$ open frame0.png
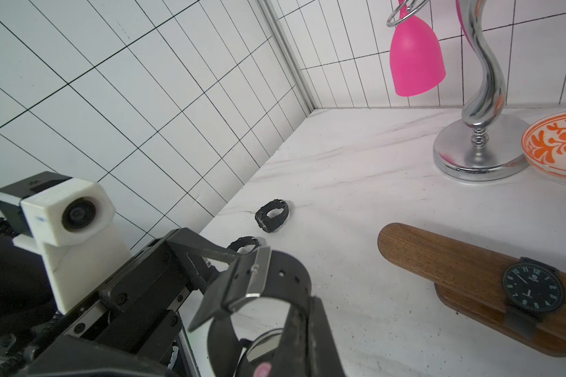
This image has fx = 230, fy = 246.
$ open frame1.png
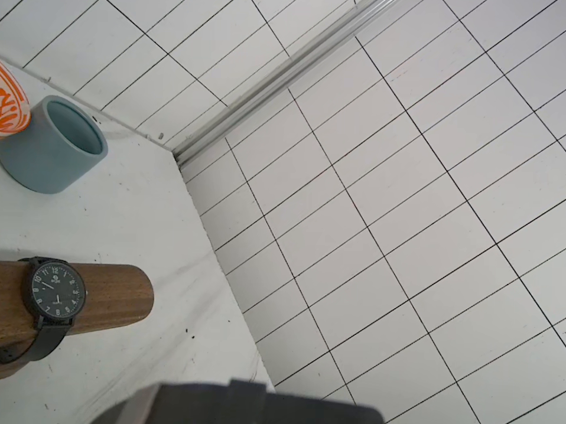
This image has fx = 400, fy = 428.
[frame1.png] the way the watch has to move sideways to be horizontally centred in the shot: right.
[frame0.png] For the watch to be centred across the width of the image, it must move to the left.
